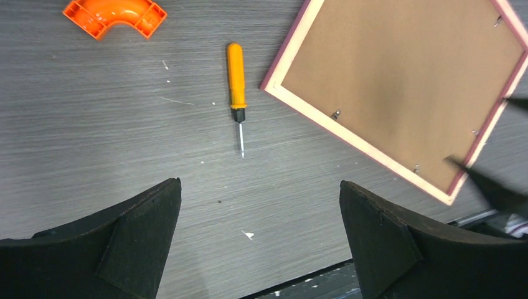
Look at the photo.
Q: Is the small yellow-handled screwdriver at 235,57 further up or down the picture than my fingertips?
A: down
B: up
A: B
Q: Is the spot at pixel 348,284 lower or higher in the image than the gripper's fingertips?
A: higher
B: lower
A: B
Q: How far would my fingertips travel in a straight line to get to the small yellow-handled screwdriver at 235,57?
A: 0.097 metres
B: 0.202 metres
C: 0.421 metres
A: B
